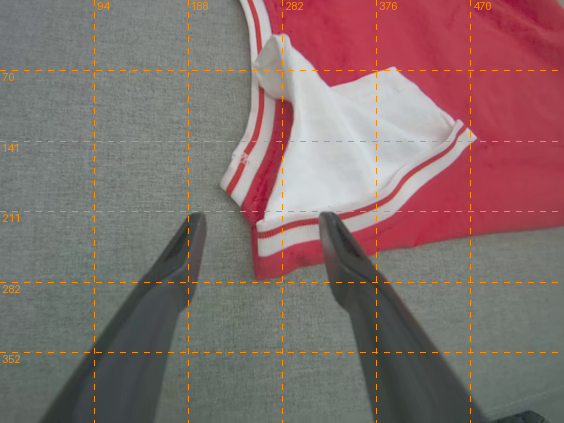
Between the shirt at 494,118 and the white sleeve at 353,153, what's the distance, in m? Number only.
0.144
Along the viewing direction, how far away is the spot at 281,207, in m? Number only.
0.140
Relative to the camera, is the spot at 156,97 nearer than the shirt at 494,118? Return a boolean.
True
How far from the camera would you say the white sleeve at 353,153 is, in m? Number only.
0.157
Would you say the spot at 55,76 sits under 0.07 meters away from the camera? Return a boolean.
False
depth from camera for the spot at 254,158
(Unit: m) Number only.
0.152
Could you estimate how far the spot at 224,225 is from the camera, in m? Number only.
0.150
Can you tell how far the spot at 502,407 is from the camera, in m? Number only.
0.184
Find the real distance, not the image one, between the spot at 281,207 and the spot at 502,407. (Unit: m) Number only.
0.188
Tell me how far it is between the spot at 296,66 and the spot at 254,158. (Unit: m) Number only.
0.053
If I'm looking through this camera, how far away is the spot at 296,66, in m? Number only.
0.150
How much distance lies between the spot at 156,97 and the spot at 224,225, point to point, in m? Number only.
0.083
